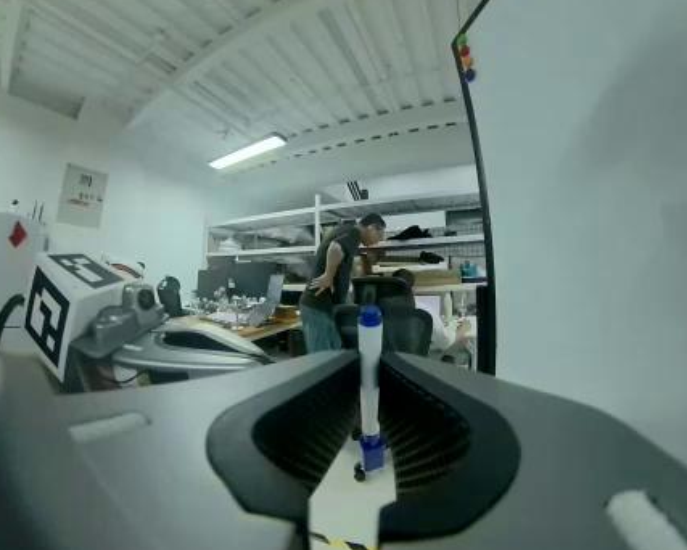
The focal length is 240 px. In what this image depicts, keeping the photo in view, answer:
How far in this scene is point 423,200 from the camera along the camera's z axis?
215.3 cm

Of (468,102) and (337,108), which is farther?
(337,108)

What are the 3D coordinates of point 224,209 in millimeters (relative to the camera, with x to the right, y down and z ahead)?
(-1964, -1010, 3691)

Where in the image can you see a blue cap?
(370,314)

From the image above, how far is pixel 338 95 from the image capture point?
1.996 m

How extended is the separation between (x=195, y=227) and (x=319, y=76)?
2.648 meters

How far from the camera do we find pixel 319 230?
249.0 centimetres

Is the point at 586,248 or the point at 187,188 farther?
the point at 187,188

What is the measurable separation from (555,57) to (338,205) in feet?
7.540

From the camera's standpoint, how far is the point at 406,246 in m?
2.269

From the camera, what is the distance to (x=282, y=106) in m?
2.171

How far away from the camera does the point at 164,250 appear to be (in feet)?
9.118

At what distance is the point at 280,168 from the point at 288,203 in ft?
2.569

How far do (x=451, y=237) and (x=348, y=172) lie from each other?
1762mm

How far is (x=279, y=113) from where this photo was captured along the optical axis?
7.508 ft

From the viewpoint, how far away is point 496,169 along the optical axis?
1.134ft

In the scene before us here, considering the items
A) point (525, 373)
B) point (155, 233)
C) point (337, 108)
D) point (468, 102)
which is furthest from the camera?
point (155, 233)

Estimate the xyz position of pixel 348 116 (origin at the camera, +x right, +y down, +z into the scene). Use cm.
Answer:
(2.5, -177.3, 236.5)
